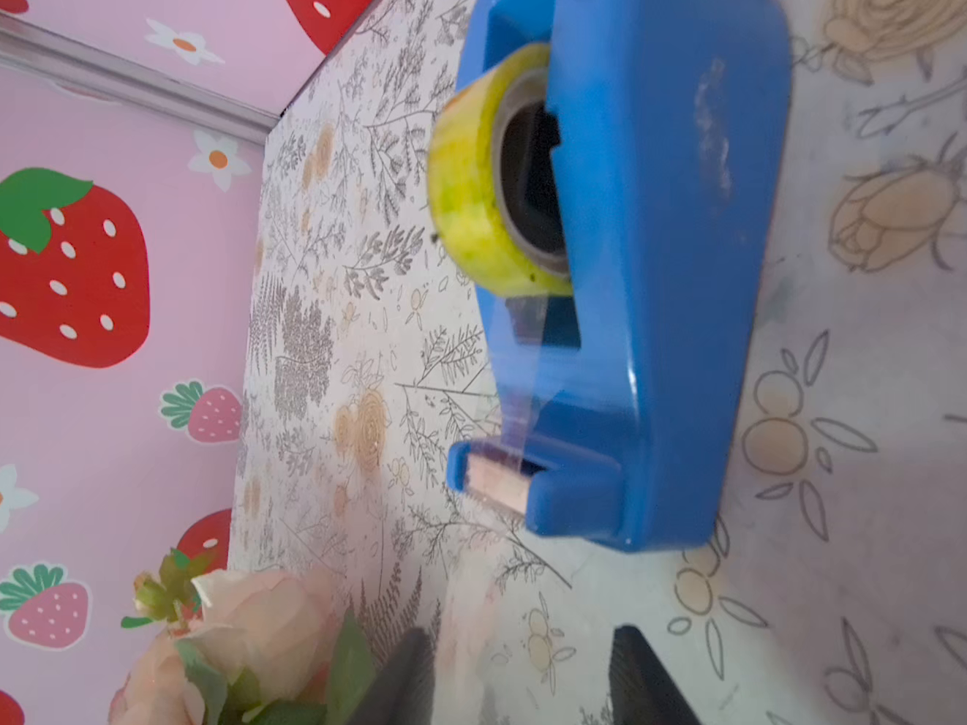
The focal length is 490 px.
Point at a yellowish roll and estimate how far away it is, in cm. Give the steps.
Location: (472, 175)
Opposite edges: (428, 180), (551, 170)
Apparent span = √((551 − 428)² + (180 − 170)²) = 123 px
Physical span ≈ 2.3 cm
Distance from the camera = focal length × physical span ÷ apparent span = 490 × 2.3 ÷ 123 = 9.2 cm
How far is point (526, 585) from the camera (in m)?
0.160
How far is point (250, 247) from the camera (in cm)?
61.0
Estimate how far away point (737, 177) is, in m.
0.097
